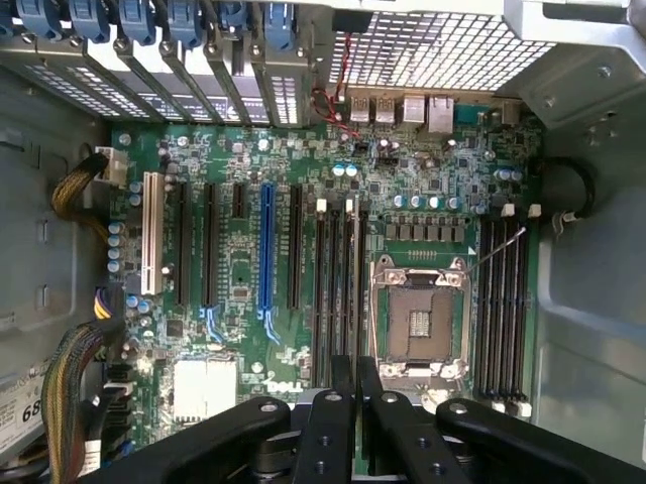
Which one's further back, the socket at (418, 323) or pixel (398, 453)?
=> The socket at (418, 323)
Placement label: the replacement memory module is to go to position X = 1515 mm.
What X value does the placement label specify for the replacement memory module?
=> The label specifies an X value of 1515 mm.
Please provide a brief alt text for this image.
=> Black gripper over an open computer case
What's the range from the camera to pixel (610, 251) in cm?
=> ~23.6 centimeters
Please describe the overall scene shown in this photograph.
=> The photograph looks into an open metal computer case containing a green circuit board with long slots, small components and a central metal-framed socket. Bundles of multicoloured cables run along the left side. A black gripper extends into view from the bottom edge.
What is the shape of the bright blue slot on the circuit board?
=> Long, narrow and straight
